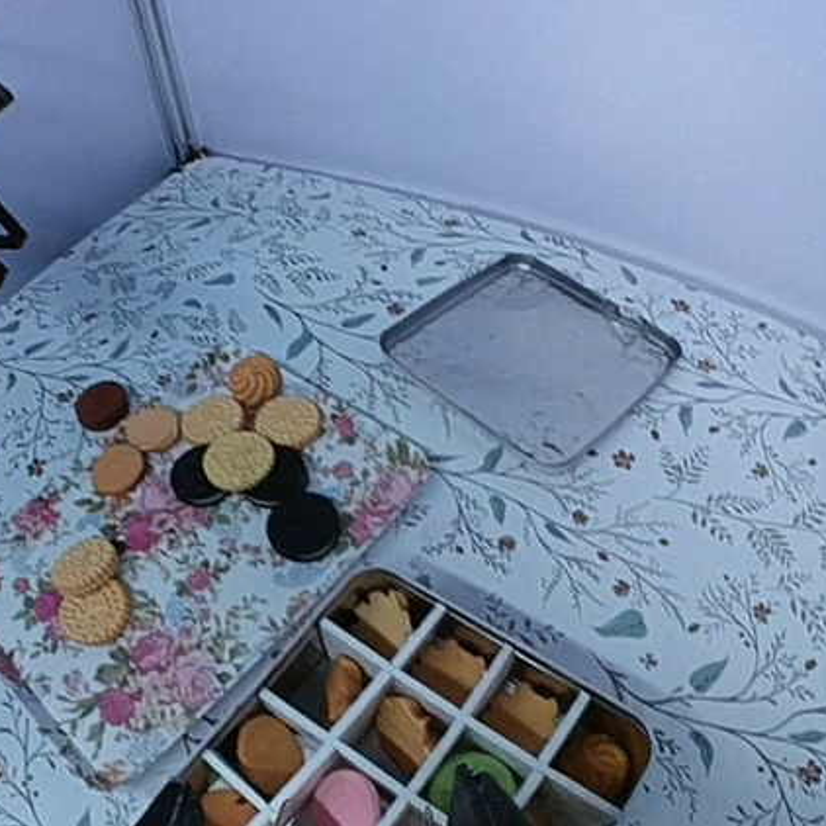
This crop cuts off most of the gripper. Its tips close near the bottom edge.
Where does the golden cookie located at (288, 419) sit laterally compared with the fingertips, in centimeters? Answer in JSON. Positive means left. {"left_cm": 2.1}
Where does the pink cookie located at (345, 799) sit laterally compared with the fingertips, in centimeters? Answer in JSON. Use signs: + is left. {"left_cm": -1.2}
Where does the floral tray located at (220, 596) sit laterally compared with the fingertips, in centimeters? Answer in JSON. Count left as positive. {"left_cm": 6.1}
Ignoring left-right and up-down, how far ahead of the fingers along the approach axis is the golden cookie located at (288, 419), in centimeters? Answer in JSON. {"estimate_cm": 37.6}
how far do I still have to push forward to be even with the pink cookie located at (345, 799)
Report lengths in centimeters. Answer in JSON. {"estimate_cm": 13.3}
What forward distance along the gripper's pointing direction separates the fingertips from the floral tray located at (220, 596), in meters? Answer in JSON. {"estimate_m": 0.269}
